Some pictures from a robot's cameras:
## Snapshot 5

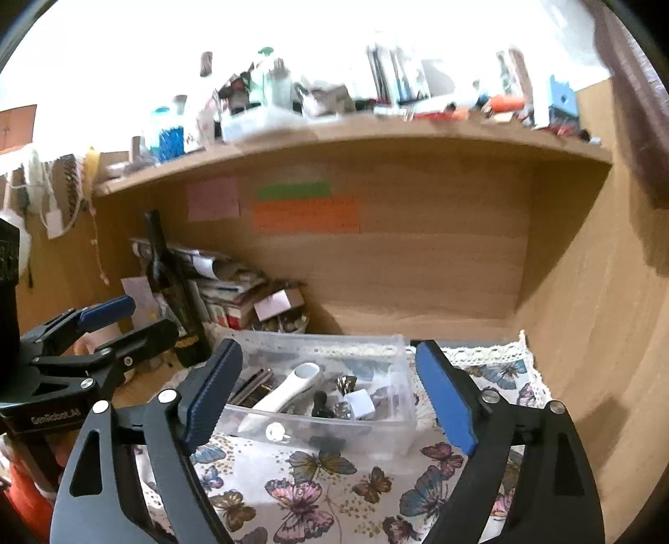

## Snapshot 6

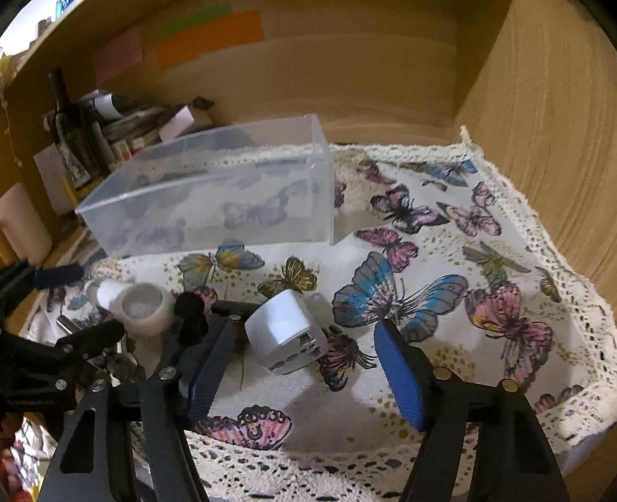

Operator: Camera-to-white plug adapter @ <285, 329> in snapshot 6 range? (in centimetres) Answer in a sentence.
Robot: The distance between the camera and the white plug adapter @ <285, 329> in snapshot 6 comes out to 11.9 cm.
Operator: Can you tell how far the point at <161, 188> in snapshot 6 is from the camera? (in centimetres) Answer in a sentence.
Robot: From where the picture was taken, the point at <161, 188> in snapshot 6 is about 17.0 cm away.
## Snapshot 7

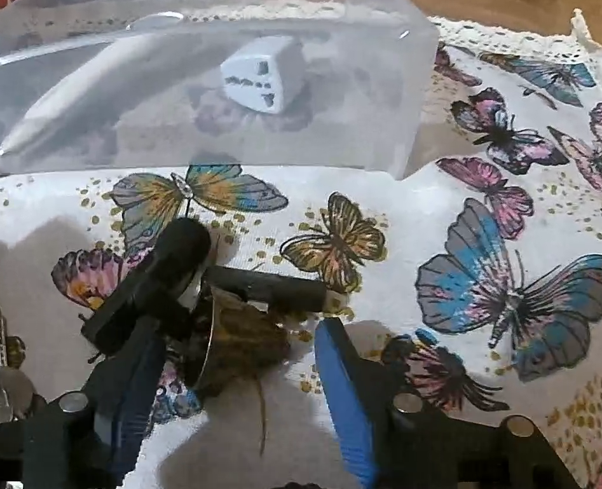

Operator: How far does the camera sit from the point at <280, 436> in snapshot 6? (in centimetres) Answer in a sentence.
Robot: The photo places the point at <280, 436> in snapshot 6 at a depth of 10.3 cm.
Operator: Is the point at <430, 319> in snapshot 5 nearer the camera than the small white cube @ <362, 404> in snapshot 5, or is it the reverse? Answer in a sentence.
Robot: Checking the point at <430, 319> in snapshot 5 against the small white cube @ <362, 404> in snapshot 5, the one with less depth is the small white cube @ <362, 404> in snapshot 5.
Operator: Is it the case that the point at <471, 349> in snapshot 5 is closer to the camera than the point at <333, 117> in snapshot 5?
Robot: No
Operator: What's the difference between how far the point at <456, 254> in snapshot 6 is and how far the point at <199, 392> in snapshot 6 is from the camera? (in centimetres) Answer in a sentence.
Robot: Along the optical axis, the point at <456, 254> in snapshot 6 is offset behind the point at <199, 392> in snapshot 6 by 10.6 cm.
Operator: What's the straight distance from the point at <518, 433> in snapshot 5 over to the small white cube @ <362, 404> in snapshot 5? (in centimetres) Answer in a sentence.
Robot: The segment joining the point at <518, 433> in snapshot 5 and the small white cube @ <362, 404> in snapshot 5 has a length of 26.7 cm.
